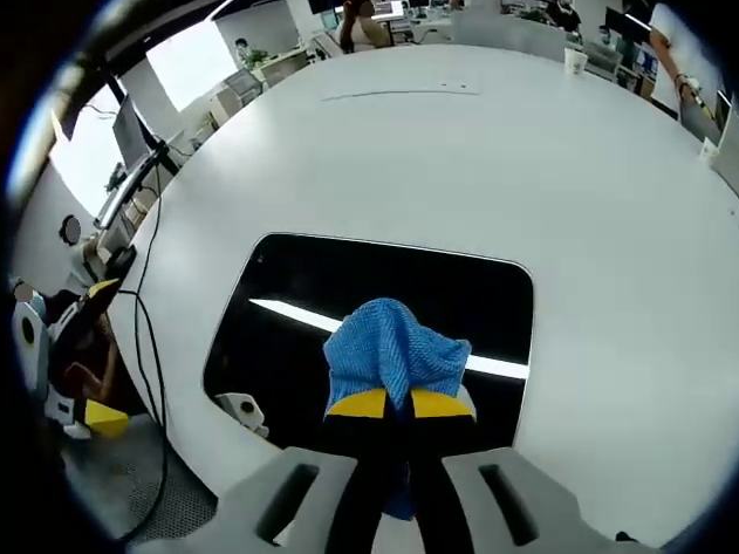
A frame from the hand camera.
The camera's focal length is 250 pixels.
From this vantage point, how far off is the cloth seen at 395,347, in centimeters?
10.7 centimeters or so.
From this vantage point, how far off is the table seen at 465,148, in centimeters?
22.0 centimeters or so.
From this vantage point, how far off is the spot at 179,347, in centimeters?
18.9 centimeters or so.
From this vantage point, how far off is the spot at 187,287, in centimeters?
22.4 centimeters or so.
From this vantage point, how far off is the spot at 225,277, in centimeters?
21.2 centimeters or so.
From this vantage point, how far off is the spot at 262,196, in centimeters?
25.8 centimeters or so.
